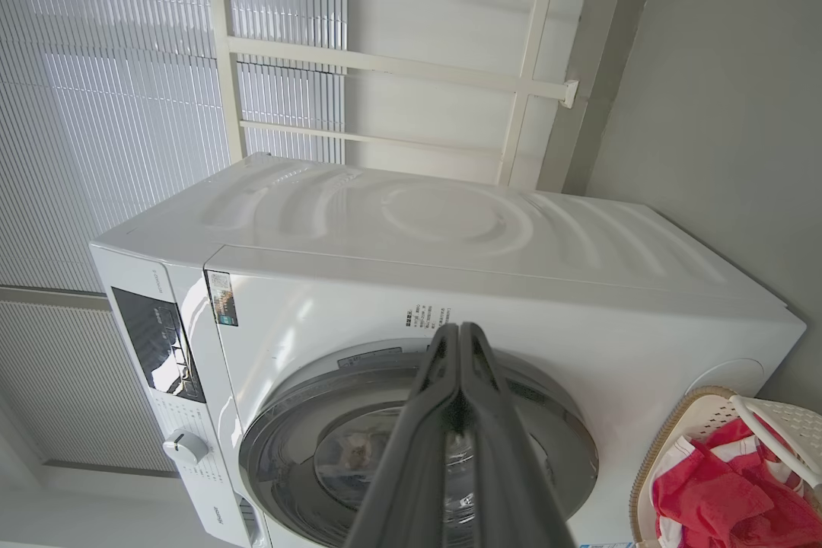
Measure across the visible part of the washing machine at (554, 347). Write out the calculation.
True size ~ 79.8 cm
Endpoints: (130, 352), (792, 345)
Size in pixels = sqrt((792 - 130)**2 + (352 - 345)**2) = 662 px
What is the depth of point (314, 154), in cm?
119.2
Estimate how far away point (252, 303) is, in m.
0.397
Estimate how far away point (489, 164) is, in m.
1.227
